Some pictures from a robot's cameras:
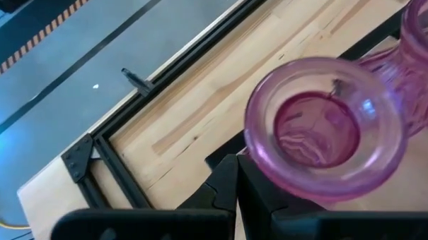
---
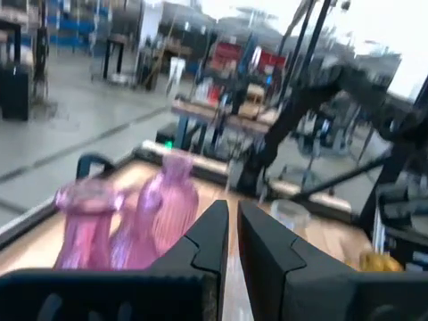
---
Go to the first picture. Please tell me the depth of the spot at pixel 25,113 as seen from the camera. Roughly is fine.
About 65 inches.
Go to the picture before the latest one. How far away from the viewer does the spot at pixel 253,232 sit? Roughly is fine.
About 3 inches.
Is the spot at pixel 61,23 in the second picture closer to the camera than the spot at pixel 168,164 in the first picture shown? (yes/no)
No.
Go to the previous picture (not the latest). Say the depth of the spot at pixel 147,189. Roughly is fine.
About 14 inches.
